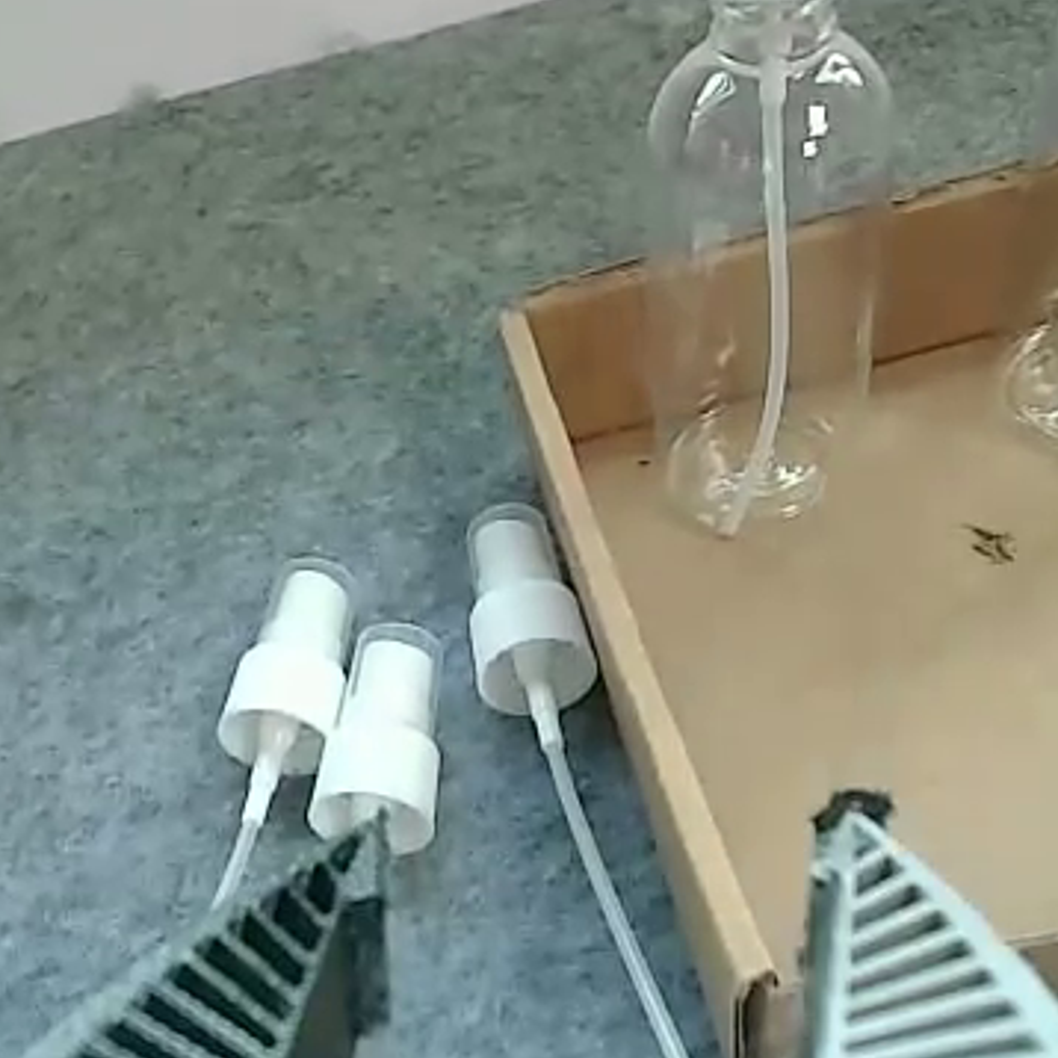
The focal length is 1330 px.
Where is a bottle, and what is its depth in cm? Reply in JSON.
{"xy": [769, 122], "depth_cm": 21.3}
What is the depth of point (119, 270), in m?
0.375
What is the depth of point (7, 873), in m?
0.263
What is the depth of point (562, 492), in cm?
23.9
